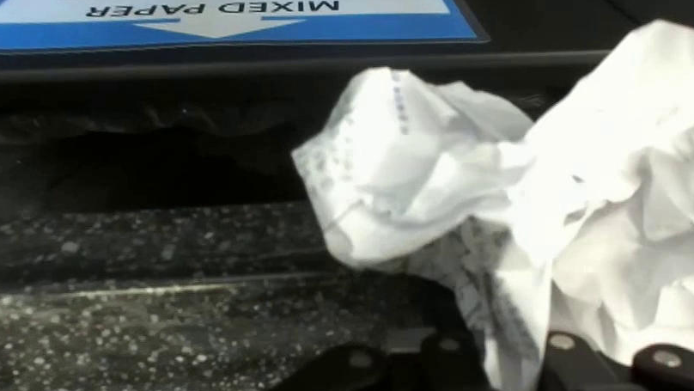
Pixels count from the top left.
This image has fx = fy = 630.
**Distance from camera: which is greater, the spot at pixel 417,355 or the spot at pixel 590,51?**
The spot at pixel 590,51 is further away.

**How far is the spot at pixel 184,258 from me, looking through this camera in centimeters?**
It's 17 cm away.

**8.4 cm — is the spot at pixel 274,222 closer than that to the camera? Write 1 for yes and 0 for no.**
0

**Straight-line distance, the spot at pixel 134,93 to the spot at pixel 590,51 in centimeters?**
Looks like 24 cm.

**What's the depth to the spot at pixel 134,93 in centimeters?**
Depth: 32 cm.

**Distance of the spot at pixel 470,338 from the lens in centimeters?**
The depth is 13 cm.

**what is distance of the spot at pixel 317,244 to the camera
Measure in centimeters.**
It's about 17 cm away.

